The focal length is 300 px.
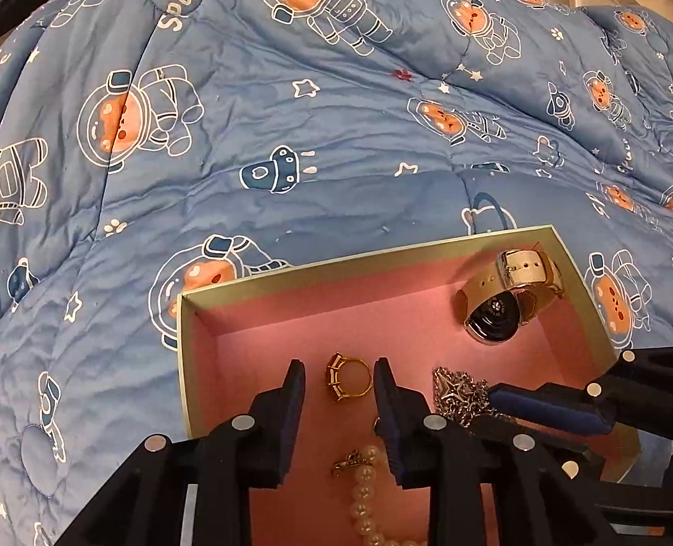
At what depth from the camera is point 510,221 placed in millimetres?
176

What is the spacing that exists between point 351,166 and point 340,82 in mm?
100

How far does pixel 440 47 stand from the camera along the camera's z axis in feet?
0.764

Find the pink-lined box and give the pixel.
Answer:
(186,352)

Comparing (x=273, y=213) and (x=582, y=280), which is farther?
(x=273, y=213)

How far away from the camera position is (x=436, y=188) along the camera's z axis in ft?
0.660

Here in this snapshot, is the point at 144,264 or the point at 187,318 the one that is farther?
the point at 144,264

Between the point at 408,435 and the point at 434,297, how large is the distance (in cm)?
10.3

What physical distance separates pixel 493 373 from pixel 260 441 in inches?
5.15

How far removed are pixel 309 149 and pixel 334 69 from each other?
0.326 feet

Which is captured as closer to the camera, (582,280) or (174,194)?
(582,280)

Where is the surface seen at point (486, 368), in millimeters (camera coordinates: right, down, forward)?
(83, 52, 144)

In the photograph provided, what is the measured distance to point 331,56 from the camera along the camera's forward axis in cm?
23.0

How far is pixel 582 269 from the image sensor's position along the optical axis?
16.9cm

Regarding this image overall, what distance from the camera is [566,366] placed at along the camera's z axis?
13.7cm

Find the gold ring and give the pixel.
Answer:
(349, 378)

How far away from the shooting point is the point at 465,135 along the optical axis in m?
0.255

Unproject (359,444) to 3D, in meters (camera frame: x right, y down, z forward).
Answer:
(0.011, 0.080, 0.123)

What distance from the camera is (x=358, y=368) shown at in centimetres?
14.2
